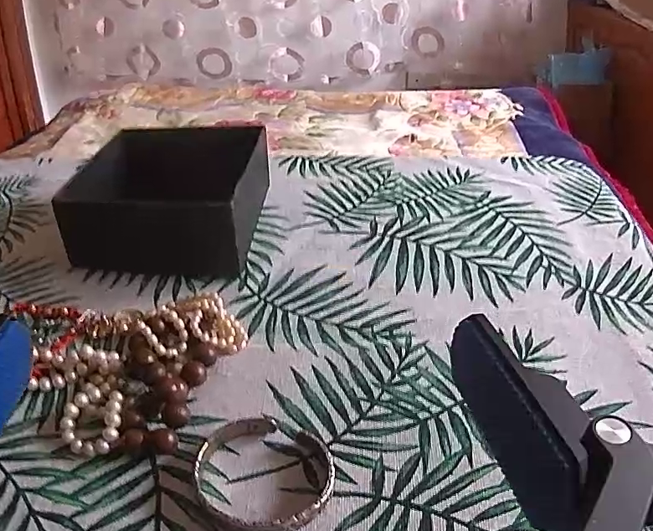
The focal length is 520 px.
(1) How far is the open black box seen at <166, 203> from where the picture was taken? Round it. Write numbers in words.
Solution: Thirty centimetres
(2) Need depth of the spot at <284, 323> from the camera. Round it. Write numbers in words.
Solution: Thirty centimetres
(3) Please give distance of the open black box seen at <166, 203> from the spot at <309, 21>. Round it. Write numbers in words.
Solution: One hundred ninety-seven centimetres
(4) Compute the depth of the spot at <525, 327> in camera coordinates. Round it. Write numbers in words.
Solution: Twenty-nine centimetres
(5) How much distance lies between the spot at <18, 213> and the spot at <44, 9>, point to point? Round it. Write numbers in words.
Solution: Two hundred fourteen centimetres
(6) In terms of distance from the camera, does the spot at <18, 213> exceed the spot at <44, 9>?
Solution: No
